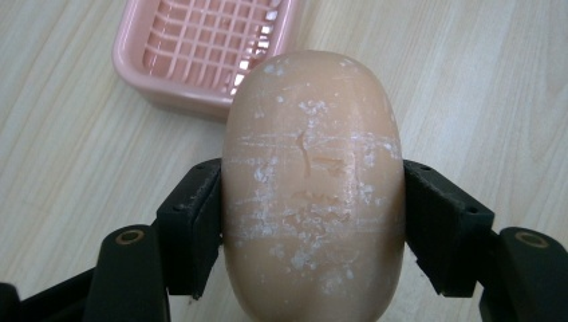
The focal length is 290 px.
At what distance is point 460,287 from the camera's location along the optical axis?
7.1 cm

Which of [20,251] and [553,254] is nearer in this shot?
[553,254]

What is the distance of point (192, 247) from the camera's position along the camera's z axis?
0.219 feet

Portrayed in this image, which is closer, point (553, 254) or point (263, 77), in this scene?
point (553, 254)

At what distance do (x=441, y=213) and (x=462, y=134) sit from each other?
12.2 centimetres

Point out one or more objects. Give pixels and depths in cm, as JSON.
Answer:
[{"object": "dish", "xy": [201, 46], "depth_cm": 16.7}]

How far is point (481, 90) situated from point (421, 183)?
5.20 inches

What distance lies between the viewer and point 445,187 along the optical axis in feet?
0.253

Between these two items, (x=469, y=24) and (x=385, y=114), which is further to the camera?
(x=469, y=24)

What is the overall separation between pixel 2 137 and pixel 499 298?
0.247m

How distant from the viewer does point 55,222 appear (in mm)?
166

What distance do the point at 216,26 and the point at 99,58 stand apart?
78 millimetres

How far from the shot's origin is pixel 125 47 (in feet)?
0.485

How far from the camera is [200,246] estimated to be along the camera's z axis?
7.0 centimetres

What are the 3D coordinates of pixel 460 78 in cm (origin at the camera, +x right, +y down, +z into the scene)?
(10.7, -5.0, 17.5)

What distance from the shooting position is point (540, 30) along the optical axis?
7.06 inches

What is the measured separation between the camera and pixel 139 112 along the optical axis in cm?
17.4

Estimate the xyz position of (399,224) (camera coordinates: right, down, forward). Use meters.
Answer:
(0.033, 0.018, 0.082)
